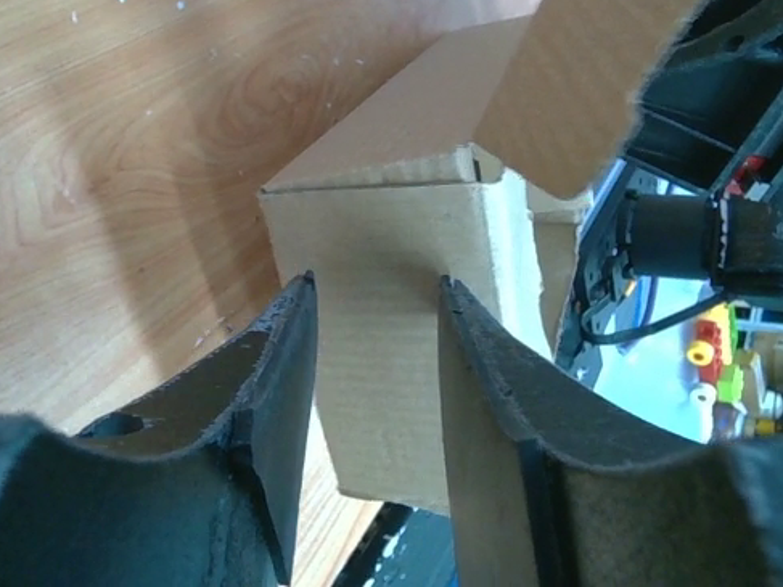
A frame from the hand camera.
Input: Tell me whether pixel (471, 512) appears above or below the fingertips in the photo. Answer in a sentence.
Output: Pixel (471, 512) appears below the fingertips in the photo.
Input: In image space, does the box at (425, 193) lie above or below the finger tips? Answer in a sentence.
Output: In the image, the box at (425, 193) is above the finger tips.
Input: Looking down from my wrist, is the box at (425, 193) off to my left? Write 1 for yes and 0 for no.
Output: 0
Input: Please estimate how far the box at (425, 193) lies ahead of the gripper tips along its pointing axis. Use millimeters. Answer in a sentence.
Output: Looking down the gripper's axis, the fingertips are behind the box at (425, 193) by 22 millimeters.
